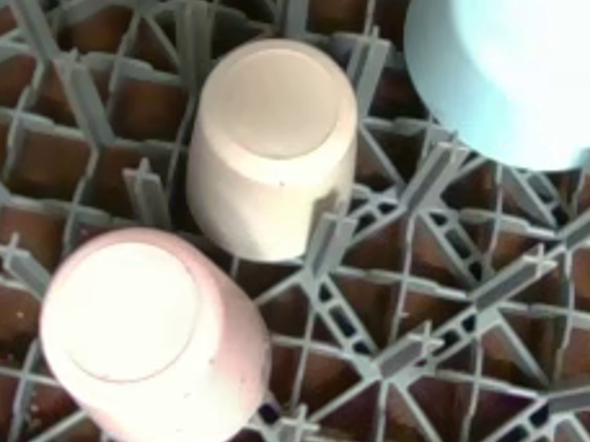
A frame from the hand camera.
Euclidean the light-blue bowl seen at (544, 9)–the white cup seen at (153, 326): 20.1 centimeters
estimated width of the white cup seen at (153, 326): 5.8 centimeters
